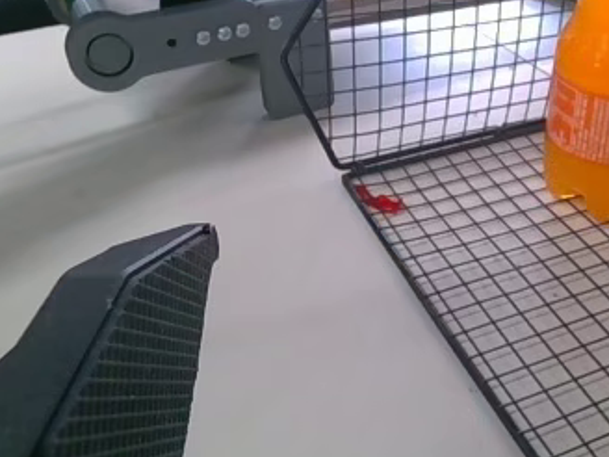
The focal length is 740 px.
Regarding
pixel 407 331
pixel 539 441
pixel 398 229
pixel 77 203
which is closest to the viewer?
pixel 539 441

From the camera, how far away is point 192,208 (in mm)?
381

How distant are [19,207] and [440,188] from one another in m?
0.218

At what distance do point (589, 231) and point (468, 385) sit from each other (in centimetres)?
11.0

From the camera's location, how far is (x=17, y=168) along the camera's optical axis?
431mm

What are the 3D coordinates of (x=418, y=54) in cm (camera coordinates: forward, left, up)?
(47.4, -7.5, 11.4)

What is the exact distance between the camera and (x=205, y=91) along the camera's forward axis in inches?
18.93

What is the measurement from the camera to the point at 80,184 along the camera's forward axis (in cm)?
41.2

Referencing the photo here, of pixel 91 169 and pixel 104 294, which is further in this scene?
pixel 91 169

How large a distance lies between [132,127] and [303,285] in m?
0.189

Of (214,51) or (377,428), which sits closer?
(377,428)

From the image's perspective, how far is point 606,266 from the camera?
307 millimetres

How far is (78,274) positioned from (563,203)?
12.12 inches

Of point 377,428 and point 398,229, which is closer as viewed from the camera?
point 377,428

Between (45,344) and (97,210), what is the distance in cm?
33.1

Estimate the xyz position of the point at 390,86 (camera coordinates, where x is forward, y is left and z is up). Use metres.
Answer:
(0.454, -0.054, 0.089)

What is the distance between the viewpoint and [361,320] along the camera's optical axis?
0.300 m

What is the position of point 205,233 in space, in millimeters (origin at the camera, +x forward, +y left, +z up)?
(103, 13, -1)

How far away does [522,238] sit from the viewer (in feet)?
1.082

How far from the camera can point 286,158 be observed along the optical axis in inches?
16.09

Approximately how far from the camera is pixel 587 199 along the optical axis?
32.6cm

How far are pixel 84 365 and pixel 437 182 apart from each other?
12.60 inches

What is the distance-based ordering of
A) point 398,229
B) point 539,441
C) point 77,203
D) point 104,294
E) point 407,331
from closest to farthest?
point 104,294 → point 539,441 → point 407,331 → point 398,229 → point 77,203
